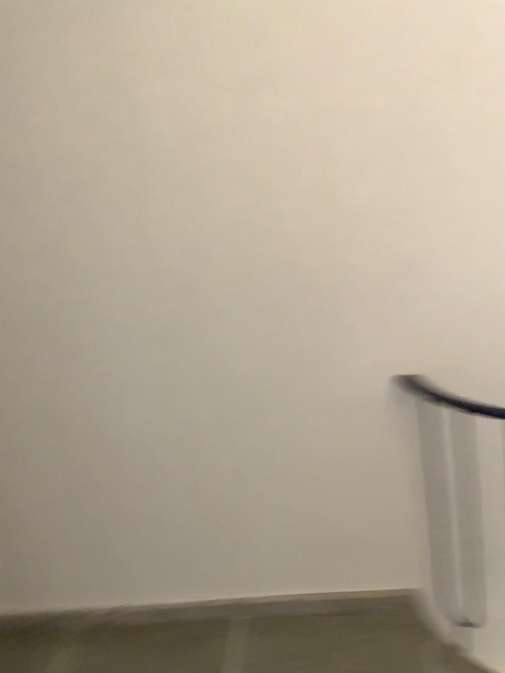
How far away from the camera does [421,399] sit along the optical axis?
6.38 ft

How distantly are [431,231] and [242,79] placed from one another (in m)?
0.76

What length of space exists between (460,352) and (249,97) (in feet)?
3.54

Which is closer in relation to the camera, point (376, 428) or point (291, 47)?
point (291, 47)

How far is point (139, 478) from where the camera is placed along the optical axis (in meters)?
2.13

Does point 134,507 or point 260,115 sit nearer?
point 260,115

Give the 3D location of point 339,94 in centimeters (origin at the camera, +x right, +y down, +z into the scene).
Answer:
(27, -72, 172)

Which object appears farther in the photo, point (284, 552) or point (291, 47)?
point (284, 552)

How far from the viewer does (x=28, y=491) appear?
2.19 meters

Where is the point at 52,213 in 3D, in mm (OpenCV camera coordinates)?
(-673, -394, 1903)

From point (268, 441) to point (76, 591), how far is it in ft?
3.42

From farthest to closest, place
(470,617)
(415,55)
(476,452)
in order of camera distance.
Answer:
(470,617) > (476,452) > (415,55)

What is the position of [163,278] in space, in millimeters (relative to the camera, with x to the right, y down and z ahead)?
(-302, -173, 1925)

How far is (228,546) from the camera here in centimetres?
217

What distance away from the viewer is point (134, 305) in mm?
1958

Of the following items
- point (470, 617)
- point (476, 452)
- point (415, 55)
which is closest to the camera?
point (415, 55)

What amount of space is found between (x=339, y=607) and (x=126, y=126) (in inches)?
74.8

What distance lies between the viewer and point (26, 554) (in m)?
2.27

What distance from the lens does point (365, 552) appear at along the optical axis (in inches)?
83.3

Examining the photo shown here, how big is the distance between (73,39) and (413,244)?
4.11 feet

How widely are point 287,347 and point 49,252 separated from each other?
2.89 ft

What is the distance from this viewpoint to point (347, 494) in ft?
6.77

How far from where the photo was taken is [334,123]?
5.73 feet
